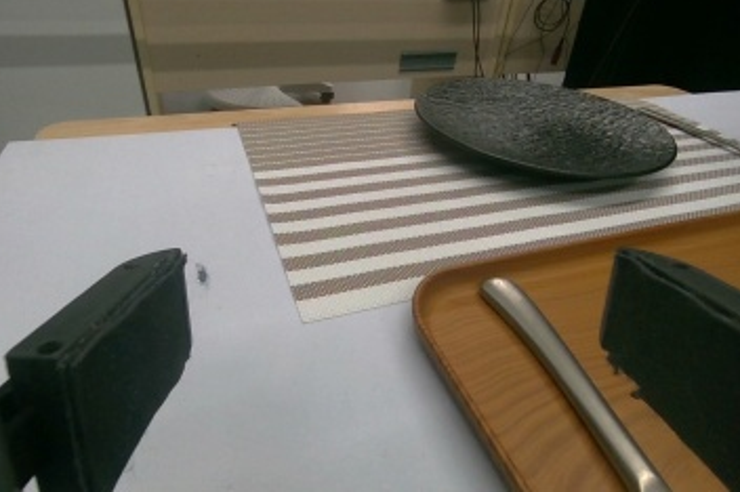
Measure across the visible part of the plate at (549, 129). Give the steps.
Actual span ≈ 20.0 cm
Opposite edges: (415, 103), (675, 155)
Span in pixels = √((675 - 415)² + (155 - 103)²) = 265 px
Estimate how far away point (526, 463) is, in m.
0.155
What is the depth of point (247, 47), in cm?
132.9
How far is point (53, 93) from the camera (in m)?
1.197
